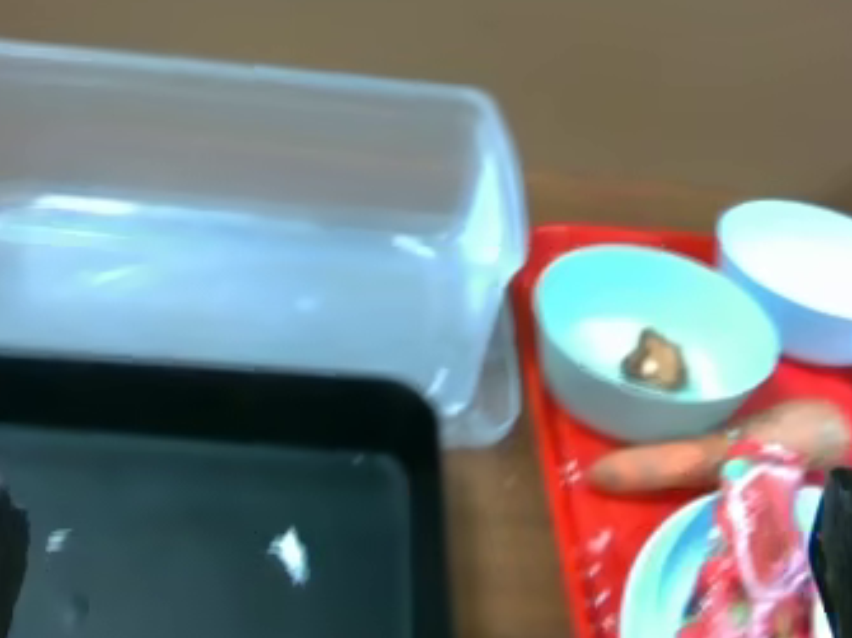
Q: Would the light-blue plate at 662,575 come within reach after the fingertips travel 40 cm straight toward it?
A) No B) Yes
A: B
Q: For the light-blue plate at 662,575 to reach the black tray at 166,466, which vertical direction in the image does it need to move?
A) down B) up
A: B
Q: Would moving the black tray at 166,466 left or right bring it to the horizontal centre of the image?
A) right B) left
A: A
